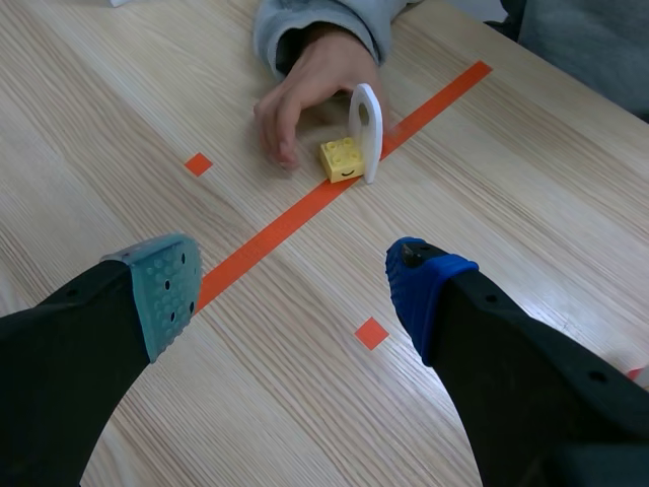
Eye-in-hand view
### Quick one: the card at (367,126) nearer the lens than pixel (564,29)?
Yep.

### How far are the card at (367,126) and pixel (608,101) from each other? Answer in millimetres.
313

### Quick one: pixel (430,203) or pixel (608,101), which is farther out from the camera?
pixel (608,101)

### how far away is pixel (121,459) from the camera in this shot
Answer in millimetres.
261

### how far between pixel (430,203) and pixel (338,344)
Answer in millimetres.
157

### Which of these two is further from the camera: pixel (81,97), pixel (338,344)?
pixel (81,97)

### how far between pixel (121,459) and pixel (564,29)
Answer in millimetres.
607

### How far off is pixel (79,165) from whoever took this picture? Answer in millimetres.
359

